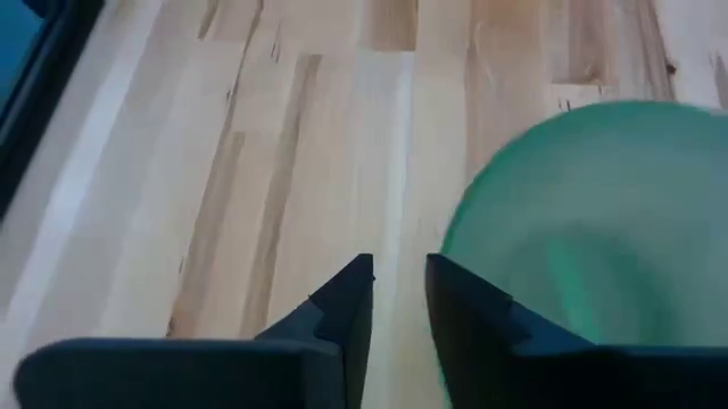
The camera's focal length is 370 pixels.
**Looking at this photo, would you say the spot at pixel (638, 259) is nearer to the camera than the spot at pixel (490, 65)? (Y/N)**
Y.

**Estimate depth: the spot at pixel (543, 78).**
24.7 cm.

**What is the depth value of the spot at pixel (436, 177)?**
23.0 cm.

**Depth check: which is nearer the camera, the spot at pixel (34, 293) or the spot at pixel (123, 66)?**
The spot at pixel (34, 293).

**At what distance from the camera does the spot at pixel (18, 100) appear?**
26.5 cm.

